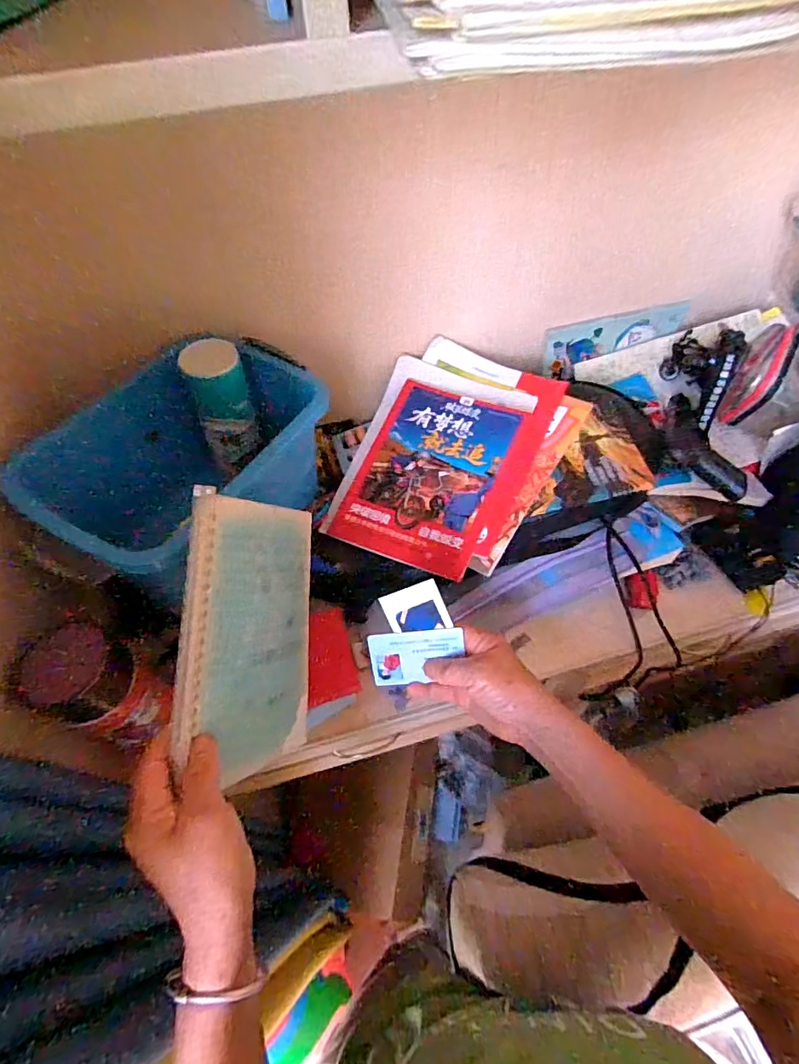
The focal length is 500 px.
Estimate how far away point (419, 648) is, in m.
0.447
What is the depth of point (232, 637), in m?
0.388
